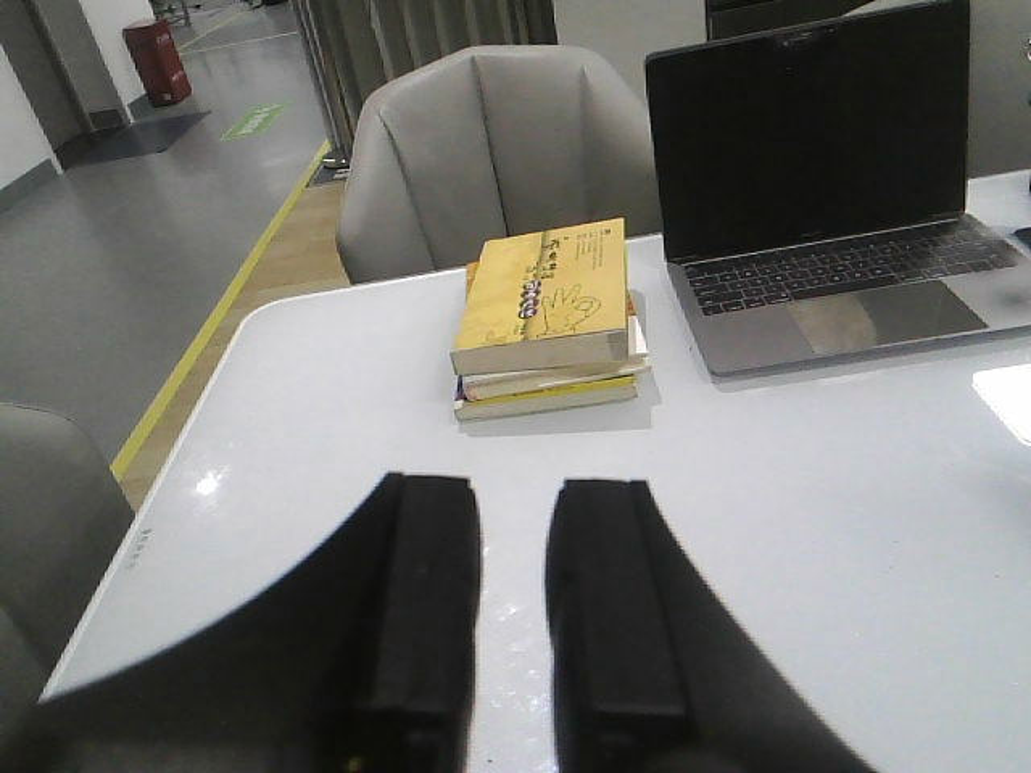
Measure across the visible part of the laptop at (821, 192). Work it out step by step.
Real size ~ 29.5 cm
Endpoints: (664, 222), (965, 166)
Size in pixels = sqrt((965 - 664)**2 + (222 - 166)**2) = 306 px
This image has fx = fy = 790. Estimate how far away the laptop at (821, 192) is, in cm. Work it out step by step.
Depth = focal length * real size / size in pixels = 790 * 29.5 / 306 = 76.2 cm
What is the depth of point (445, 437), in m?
0.654
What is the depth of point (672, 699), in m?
0.071
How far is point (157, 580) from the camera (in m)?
0.573
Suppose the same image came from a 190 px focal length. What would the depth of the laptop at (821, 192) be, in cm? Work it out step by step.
Depth = focal length * real size / size in pixels = 190 * 29.5 / 306 = 18.3 cm
